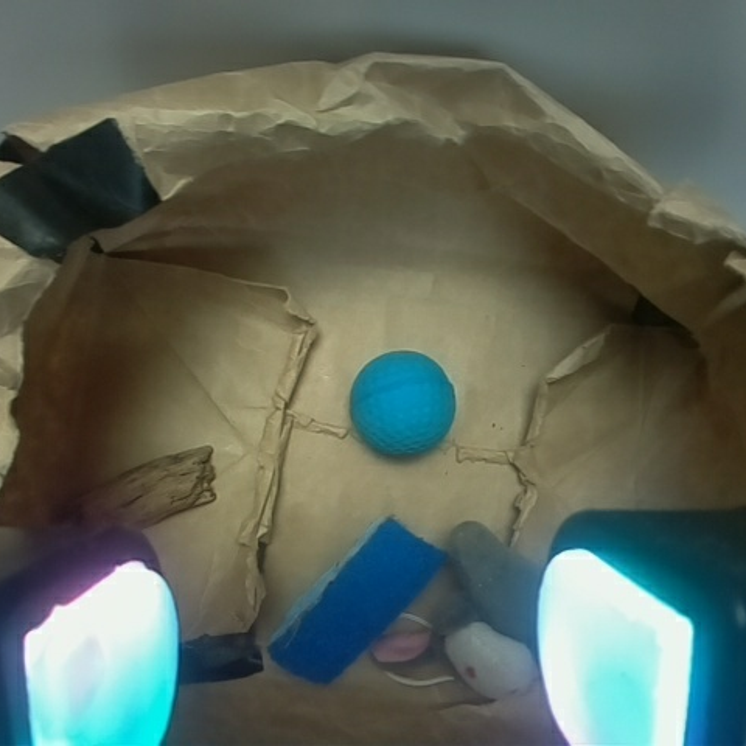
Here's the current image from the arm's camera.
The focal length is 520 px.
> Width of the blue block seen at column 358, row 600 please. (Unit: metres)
approximately 0.031 metres
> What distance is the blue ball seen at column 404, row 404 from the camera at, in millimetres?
approximately 193 millimetres
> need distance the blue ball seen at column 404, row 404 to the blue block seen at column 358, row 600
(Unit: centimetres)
approximately 7.8 centimetres
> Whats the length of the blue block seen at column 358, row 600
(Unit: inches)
approximately 2.8 inches
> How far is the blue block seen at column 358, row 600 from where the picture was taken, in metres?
approximately 0.197 metres
